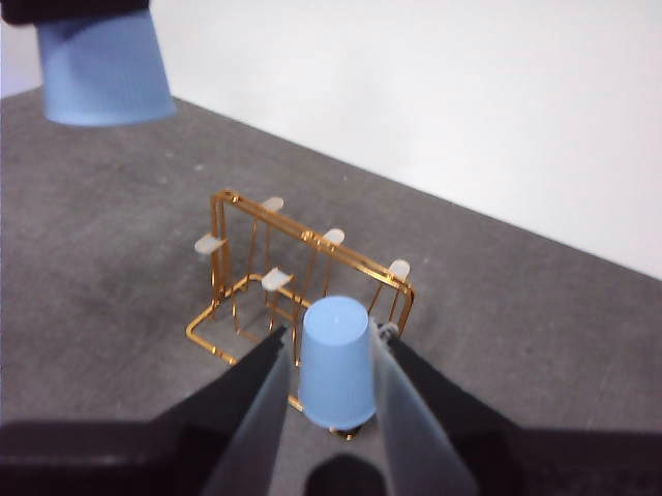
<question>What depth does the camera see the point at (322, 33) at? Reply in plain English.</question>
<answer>The point at (322, 33) sits about 30.5 in away.</answer>
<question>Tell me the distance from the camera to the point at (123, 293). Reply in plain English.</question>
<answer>About 22.3 in.</answer>
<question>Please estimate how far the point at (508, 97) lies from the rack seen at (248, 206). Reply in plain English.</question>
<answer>Roughly 17.7 in.</answer>
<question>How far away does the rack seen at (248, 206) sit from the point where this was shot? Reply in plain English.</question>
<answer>Roughly 19.2 in.</answer>
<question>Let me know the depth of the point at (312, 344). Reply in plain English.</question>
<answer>It's roughly 15.2 in from the lens.</answer>
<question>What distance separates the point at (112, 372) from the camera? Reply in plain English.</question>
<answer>That's 19.1 in.</answer>
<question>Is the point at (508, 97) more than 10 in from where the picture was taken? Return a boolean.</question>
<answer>True</answer>
